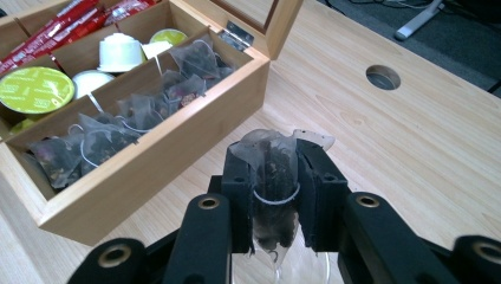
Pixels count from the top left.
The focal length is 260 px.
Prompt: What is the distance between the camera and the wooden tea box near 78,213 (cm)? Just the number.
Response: 18.3

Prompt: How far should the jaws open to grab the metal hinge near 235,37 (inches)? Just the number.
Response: 0.8

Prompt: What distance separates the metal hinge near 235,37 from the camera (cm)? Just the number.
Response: 27.1

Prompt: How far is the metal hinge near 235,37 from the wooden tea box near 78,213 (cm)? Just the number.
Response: 21.4

